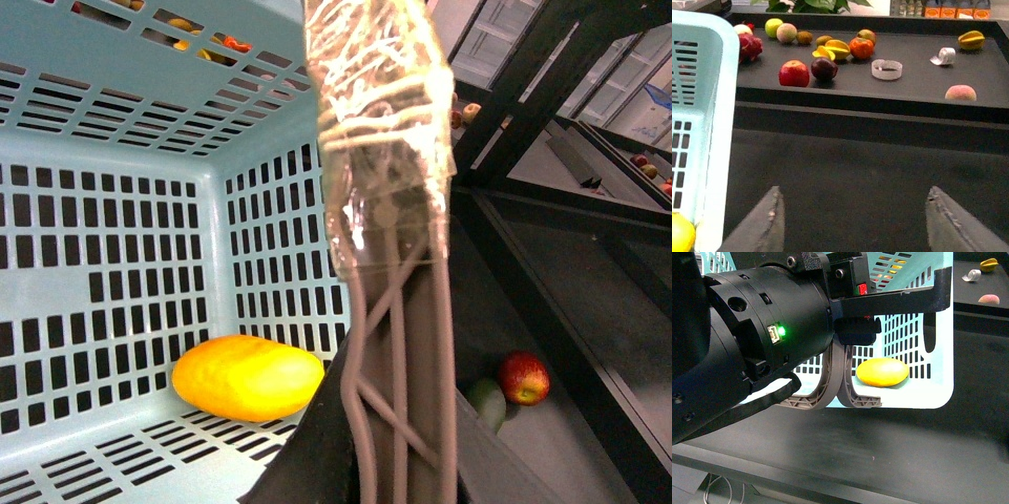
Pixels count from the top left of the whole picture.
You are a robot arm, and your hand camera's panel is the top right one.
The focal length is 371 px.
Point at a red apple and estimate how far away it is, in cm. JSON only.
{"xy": [793, 74], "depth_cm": 108.5}
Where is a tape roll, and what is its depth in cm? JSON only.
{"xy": [887, 69], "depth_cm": 118.1}
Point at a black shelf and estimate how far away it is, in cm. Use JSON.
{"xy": [910, 84], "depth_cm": 111.8}
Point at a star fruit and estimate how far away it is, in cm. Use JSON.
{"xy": [972, 39], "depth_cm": 132.2}
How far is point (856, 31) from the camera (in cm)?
154.1
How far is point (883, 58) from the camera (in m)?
1.287
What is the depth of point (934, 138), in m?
0.843
